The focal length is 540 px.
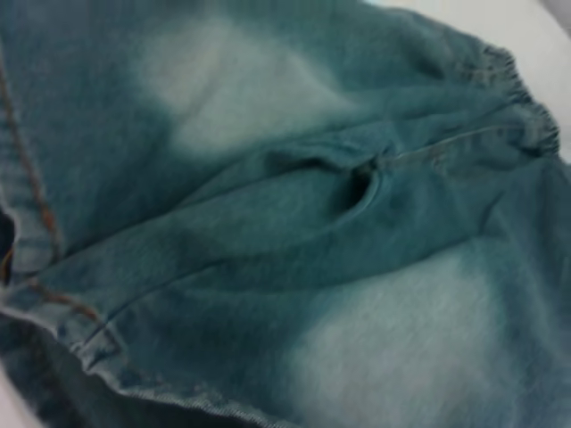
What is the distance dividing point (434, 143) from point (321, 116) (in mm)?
103

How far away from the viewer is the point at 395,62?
0.451 meters

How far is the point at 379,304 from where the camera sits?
303 mm

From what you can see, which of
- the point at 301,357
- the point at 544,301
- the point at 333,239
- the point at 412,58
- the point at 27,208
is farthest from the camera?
the point at 412,58

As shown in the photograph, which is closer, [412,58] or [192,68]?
[192,68]

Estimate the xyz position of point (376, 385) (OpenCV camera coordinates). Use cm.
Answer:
(5.0, 8.7, 28.1)

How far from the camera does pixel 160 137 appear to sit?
0.287 m

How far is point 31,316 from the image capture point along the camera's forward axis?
7.96 inches

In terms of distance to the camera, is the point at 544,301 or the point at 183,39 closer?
the point at 183,39

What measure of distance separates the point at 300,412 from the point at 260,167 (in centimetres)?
12.4

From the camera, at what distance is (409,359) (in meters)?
0.300

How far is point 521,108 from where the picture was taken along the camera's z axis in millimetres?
487

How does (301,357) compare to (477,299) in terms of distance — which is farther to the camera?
(477,299)

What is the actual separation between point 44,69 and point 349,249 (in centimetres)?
18.9

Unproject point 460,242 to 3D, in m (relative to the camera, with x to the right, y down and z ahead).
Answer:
(0.124, 0.018, 0.373)

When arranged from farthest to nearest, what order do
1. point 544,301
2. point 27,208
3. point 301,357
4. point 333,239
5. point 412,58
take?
point 412,58
point 544,301
point 333,239
point 301,357
point 27,208

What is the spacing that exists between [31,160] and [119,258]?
0.055 m

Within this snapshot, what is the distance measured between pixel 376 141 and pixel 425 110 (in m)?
0.088

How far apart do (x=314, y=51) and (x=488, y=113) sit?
0.525ft

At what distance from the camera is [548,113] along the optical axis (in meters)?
0.508

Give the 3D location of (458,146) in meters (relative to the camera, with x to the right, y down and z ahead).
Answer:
(0.140, -0.055, 0.430)

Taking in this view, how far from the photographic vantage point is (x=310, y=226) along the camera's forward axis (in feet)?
0.987

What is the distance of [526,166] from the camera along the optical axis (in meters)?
0.462
